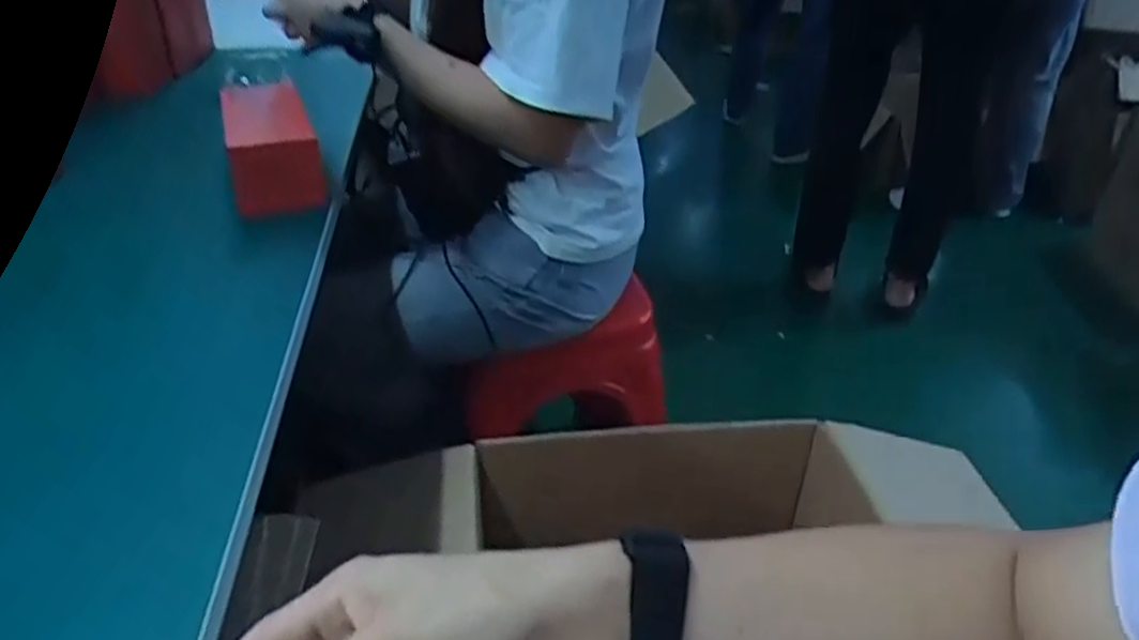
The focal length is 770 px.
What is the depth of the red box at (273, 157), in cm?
75.0
